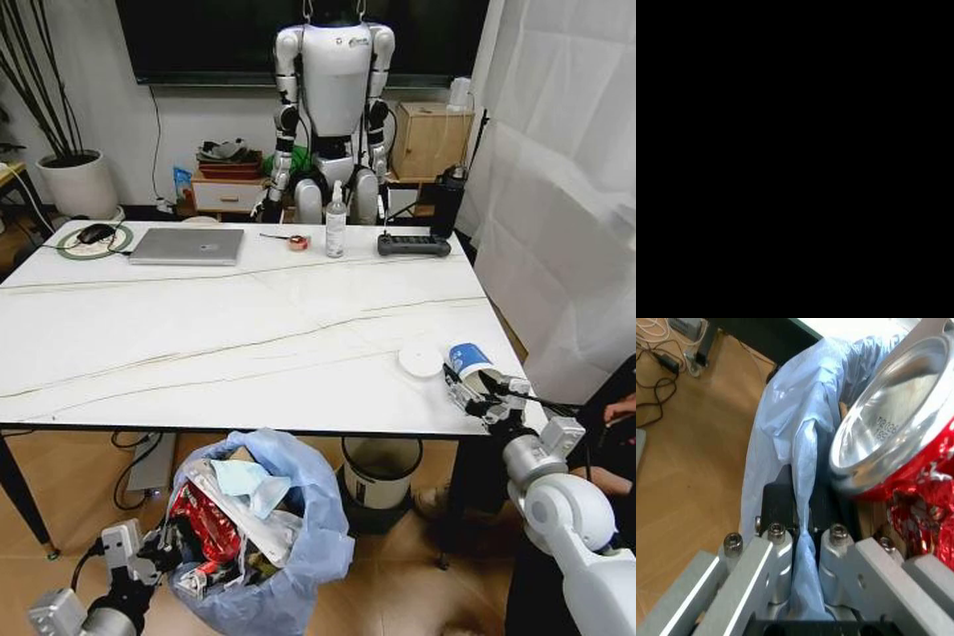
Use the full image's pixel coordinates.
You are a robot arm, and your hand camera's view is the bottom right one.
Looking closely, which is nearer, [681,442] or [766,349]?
[766,349]

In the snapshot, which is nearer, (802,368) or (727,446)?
(802,368)

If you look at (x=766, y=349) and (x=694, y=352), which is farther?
(x=694, y=352)

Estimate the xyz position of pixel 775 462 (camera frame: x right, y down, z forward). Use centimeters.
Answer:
(-1.2, -0.7, 12.8)

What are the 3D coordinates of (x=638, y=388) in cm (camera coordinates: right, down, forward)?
(-78.4, -33.5, 100.1)

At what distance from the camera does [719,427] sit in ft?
3.775

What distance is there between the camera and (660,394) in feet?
3.454

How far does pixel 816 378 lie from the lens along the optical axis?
12.0 cm

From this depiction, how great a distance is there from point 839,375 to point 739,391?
4.472 feet

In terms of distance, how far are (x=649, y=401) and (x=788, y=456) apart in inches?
45.88

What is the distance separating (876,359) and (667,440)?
1.042 meters

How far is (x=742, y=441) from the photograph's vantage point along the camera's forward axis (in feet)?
3.912

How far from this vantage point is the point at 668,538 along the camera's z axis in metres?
0.769

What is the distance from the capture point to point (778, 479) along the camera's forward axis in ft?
0.362

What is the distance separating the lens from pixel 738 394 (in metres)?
1.365

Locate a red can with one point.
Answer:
(905, 423)

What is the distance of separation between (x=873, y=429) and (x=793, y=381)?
0.052 metres

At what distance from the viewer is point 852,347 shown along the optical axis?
0.141 meters
